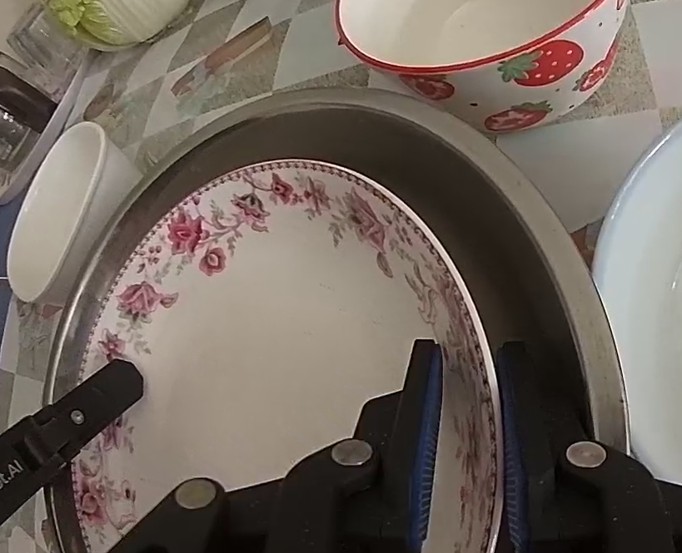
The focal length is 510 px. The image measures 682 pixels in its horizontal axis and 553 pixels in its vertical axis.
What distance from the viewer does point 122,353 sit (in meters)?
0.204

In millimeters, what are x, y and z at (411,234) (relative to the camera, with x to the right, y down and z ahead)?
(18, -11, 132)

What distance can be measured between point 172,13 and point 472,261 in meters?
0.394

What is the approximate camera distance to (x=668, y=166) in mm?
102

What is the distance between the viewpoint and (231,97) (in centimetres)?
30.3

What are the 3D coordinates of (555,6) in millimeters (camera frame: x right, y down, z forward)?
(90, -120, 188)

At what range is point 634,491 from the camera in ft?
0.209

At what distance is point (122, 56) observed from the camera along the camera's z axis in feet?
1.495

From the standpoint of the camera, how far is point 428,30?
0.217 m

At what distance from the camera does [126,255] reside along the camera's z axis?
0.676 ft

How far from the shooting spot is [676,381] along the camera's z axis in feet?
0.375

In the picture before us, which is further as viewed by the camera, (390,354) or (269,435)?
(269,435)

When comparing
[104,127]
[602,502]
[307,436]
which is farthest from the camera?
[104,127]

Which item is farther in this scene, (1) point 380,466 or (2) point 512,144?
(2) point 512,144

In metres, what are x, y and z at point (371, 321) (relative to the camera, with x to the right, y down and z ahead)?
(0.009, 0.014, 0.156)

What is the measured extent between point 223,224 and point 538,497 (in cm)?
15.0

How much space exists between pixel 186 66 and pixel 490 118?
279mm

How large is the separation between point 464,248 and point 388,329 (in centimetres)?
3.9

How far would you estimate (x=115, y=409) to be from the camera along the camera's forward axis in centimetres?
18.2

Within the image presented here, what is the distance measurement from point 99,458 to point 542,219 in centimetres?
19.2

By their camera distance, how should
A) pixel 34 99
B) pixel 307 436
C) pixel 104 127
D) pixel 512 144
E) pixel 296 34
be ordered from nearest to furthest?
1. pixel 307 436
2. pixel 512 144
3. pixel 296 34
4. pixel 104 127
5. pixel 34 99

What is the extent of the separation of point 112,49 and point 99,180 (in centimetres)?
25.3

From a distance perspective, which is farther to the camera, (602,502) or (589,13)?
(589,13)
